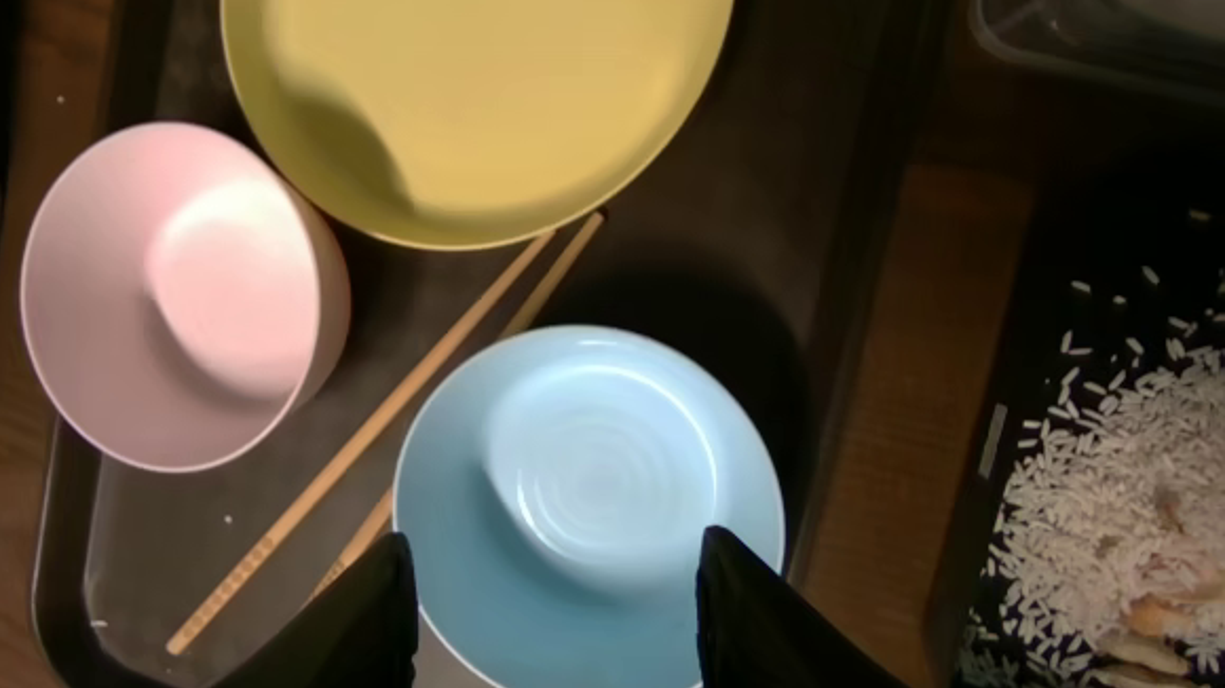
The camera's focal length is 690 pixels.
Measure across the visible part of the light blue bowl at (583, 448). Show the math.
True span ~ 12.2 cm
Opposite edges: (474, 669), (689, 361)
Span in pixels = sqrt((689 - 474)**2 + (669 - 361)**2) = 376 px
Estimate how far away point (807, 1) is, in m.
0.232
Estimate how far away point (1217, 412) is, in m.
0.209
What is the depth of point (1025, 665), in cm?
22.7
